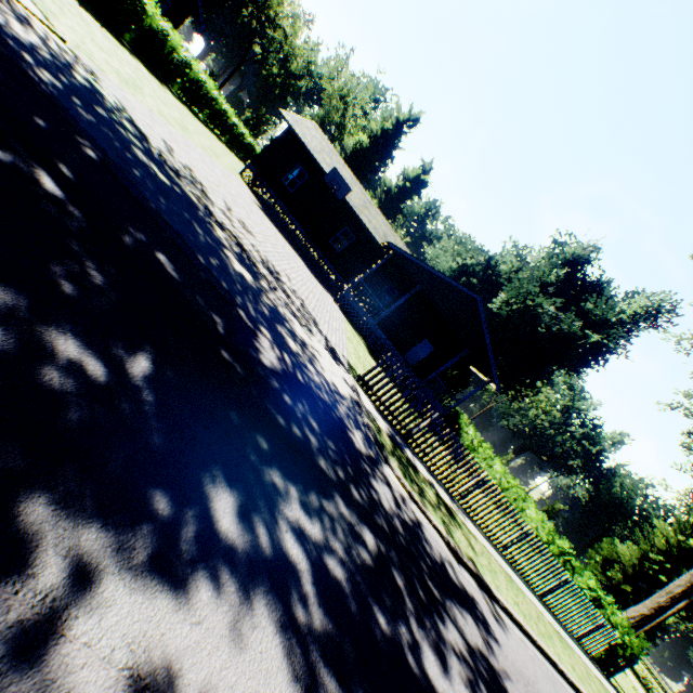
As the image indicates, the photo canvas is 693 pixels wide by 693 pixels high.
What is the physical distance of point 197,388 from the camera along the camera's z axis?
3.25 metres

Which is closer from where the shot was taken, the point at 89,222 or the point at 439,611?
the point at 89,222

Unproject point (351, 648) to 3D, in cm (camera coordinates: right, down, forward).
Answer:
(4, 235, 271)

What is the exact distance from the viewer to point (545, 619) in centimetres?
965

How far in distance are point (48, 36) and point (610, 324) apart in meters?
39.4

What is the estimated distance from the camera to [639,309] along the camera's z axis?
31.2 metres

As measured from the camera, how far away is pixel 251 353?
15.9 ft

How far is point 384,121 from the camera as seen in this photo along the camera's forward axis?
172 ft

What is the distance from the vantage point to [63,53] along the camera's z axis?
22.1ft

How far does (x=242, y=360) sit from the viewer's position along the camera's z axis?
4.45 metres

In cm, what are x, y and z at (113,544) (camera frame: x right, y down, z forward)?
(-119, 101, 177)

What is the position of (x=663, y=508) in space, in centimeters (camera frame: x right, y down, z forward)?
(5776, 2952, 6319)

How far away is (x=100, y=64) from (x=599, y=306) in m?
37.6

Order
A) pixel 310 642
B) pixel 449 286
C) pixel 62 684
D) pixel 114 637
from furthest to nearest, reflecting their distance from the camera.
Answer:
pixel 449 286 → pixel 310 642 → pixel 114 637 → pixel 62 684

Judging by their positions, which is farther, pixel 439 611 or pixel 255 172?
pixel 255 172

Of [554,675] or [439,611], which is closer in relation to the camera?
[439,611]

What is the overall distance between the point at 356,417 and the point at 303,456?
10.4ft

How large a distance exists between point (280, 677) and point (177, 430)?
172 cm

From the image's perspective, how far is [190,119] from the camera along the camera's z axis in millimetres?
19766

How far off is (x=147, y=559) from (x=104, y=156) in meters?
5.65

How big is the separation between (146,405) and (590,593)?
18.4m

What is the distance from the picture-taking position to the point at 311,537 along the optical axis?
321cm

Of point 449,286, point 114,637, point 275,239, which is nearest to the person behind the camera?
point 114,637
